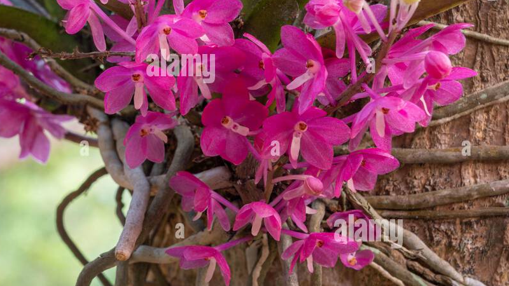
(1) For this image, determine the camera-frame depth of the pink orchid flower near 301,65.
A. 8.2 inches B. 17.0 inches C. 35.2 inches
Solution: A. 8.2 inches
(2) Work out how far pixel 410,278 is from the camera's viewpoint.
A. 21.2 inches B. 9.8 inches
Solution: B. 9.8 inches
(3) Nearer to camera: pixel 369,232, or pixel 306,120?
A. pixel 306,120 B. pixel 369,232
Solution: A. pixel 306,120
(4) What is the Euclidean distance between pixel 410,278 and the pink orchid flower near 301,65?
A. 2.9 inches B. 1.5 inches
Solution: A. 2.9 inches
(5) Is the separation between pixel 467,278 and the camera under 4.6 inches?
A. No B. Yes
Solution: A. No
